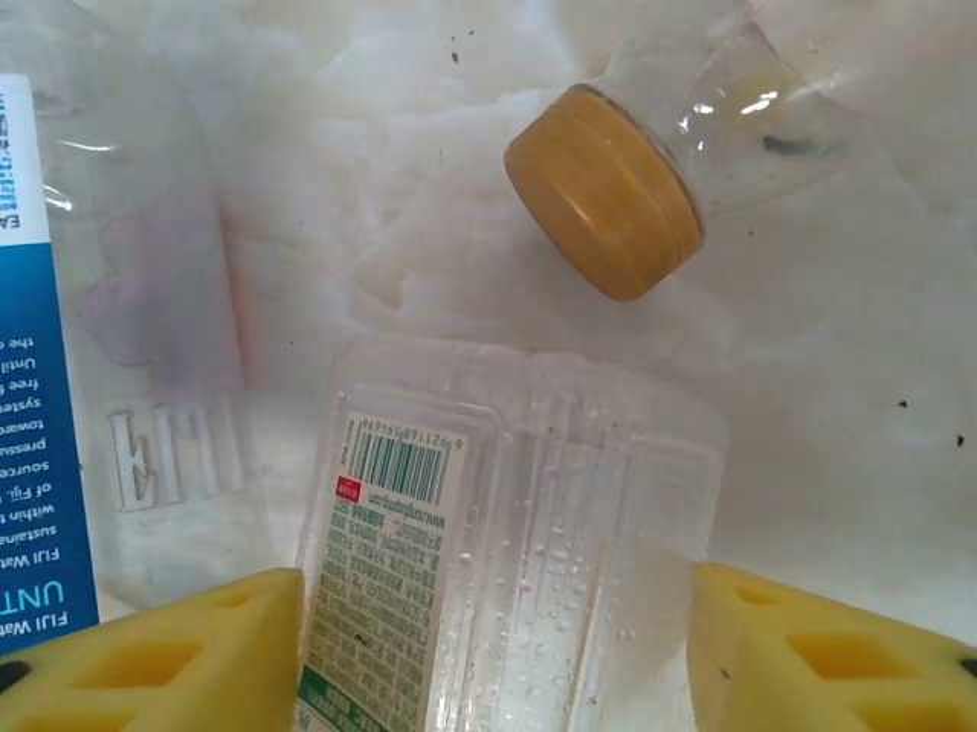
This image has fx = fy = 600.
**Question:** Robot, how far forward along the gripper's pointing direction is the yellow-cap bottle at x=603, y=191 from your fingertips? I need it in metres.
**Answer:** Approx. 0.037 metres.

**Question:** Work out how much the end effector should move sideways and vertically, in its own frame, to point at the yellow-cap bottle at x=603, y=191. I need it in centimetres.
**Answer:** 1.9 centimetres to the right, 5.6 centimetres up.

